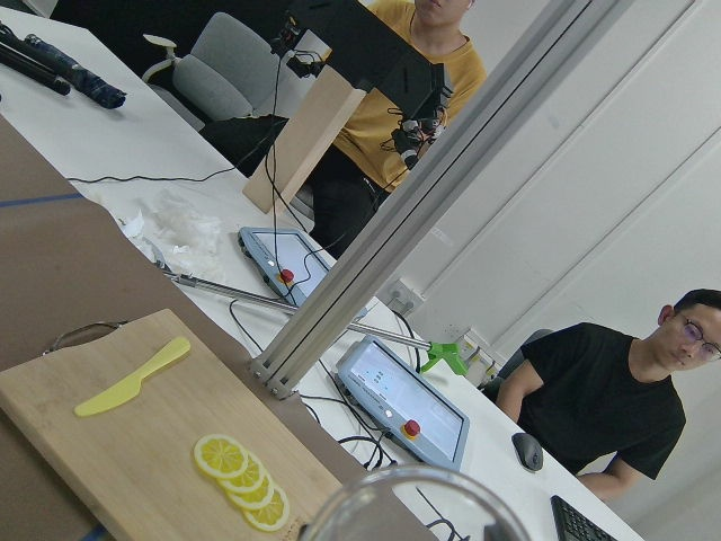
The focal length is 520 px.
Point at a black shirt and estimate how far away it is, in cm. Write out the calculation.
Location: (592, 410)
Edge pixels: (598, 455), (607, 329)
Size in pixels = sqrt((607 - 598)^2 + (455 - 329)^2) = 126 px
Actual size ≈ 39.0 cm
Distance from the camera = focal length * actual size / size in pixels = 520 * 39.0 / 126 = 161.0 cm
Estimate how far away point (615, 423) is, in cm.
157.6
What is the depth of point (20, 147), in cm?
76.9
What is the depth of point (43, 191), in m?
0.73
